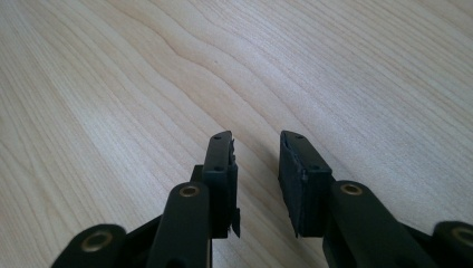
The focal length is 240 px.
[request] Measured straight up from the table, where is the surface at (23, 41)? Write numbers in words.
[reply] zero centimetres
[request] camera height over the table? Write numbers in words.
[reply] twelve centimetres
